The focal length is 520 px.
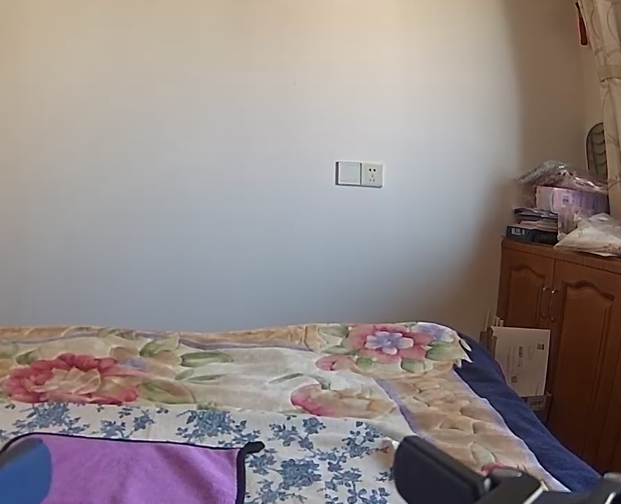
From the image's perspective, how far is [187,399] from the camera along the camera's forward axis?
775 millimetres

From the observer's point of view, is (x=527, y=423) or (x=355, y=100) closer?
(x=527, y=423)

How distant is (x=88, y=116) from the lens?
5.586 ft

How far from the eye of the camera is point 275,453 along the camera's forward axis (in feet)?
1.84

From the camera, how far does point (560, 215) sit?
1.61 m

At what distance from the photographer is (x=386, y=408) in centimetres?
76.5

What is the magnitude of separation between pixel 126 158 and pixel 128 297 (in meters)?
0.50

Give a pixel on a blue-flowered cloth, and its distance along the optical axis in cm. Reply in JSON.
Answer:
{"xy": [315, 477], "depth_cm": 51.0}

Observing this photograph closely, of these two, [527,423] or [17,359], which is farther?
[17,359]

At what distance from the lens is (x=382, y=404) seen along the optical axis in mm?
777

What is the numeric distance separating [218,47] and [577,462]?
166.3cm

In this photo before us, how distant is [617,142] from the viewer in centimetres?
150.2

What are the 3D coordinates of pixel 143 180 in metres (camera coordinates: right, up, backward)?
(-0.575, 0.262, -1.749)

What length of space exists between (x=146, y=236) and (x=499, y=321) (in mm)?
1299

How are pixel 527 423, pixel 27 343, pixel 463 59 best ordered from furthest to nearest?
1. pixel 463 59
2. pixel 27 343
3. pixel 527 423

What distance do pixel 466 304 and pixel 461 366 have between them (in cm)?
98.8

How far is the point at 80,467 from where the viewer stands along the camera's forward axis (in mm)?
472

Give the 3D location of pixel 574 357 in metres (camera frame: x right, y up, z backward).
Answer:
(0.792, -0.281, -1.374)
